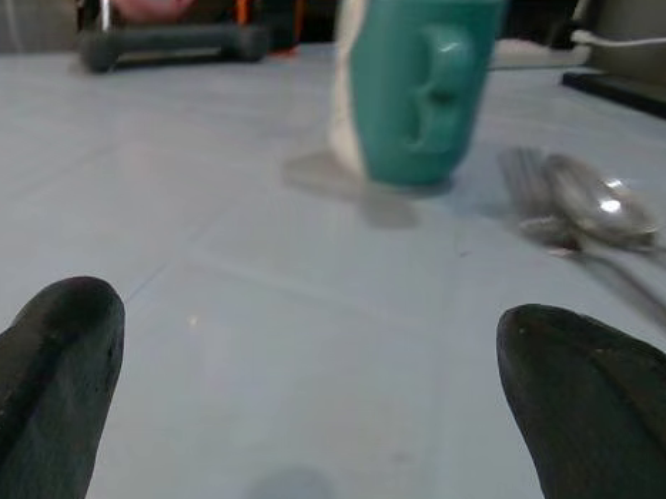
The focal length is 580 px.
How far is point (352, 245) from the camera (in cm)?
24.7
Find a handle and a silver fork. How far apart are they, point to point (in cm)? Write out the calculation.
Handle: pixel (439, 96), depth ≈ 24.4 cm
Silver fork: pixel (541, 223), depth ≈ 26.8 cm
Offset in the image plane ≈ 7.4 cm
Depth offset = 26.8 - 24.4 = 2.4 cm
Total distance = √(offset in the image plane² + depth offset²) = √(7.4² + 2.4²) = 7.8 cm
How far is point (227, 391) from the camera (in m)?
0.168
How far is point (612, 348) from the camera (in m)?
0.076
